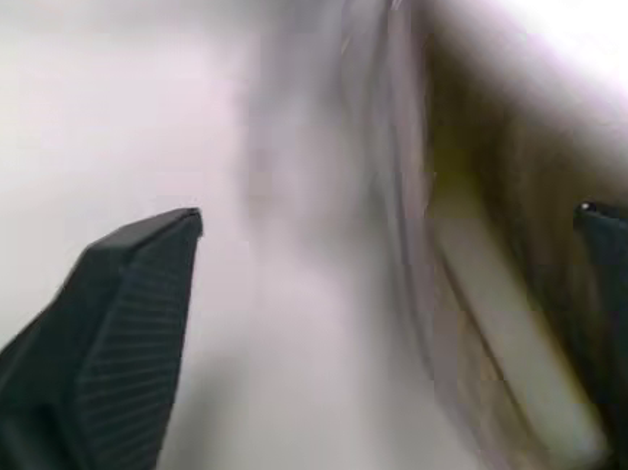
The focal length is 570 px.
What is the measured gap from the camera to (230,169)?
0.193m

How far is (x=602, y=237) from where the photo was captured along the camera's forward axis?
0.293ft

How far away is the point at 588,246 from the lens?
9.6 cm

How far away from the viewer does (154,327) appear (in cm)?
7.9

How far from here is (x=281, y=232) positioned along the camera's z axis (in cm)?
19.1

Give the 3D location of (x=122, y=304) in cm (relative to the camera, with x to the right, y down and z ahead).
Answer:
(-2.2, 0.8, 6.9)

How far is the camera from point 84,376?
0.201ft

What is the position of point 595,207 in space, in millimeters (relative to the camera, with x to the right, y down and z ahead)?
(45, -4, 89)

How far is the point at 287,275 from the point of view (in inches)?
7.22

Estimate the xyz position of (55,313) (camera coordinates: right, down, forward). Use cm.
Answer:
(-2.9, 0.9, 6.6)

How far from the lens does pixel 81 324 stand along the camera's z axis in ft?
0.211

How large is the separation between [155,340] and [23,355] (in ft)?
0.067

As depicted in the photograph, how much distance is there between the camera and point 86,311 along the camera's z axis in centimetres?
6.6
